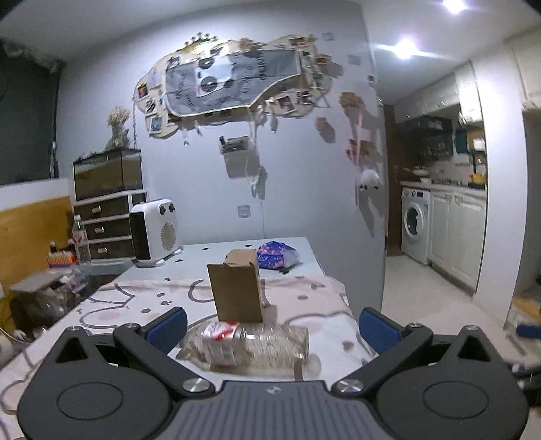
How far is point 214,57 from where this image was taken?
3.539 feet

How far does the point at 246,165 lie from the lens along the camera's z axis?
1175 mm

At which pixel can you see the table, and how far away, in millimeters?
[309, 308], 529 millimeters

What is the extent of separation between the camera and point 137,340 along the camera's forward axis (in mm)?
78

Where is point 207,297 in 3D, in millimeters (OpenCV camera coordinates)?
(-159, 191, 616)

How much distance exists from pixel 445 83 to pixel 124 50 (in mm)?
2603

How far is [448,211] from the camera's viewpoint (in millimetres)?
2064

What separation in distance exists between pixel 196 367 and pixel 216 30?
1406 millimetres

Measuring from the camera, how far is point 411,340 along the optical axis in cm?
7.6

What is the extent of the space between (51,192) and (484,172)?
3.100 meters

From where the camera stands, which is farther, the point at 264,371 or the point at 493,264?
the point at 493,264

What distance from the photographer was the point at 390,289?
214.2 cm

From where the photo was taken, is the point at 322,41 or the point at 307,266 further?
the point at 322,41

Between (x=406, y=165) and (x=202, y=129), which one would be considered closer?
(x=202, y=129)

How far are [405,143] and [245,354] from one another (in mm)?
3618

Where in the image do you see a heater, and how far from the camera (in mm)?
(152, 232), 891 mm

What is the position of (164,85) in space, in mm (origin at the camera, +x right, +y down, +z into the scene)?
(-524, -685, 1106)

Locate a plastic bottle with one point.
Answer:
(244, 346)

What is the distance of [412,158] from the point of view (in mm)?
3166

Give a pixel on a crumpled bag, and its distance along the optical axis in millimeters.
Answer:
[276, 255], 788 millimeters

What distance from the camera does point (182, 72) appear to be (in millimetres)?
1093

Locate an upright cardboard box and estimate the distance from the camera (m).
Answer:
(236, 286), 0.477 m
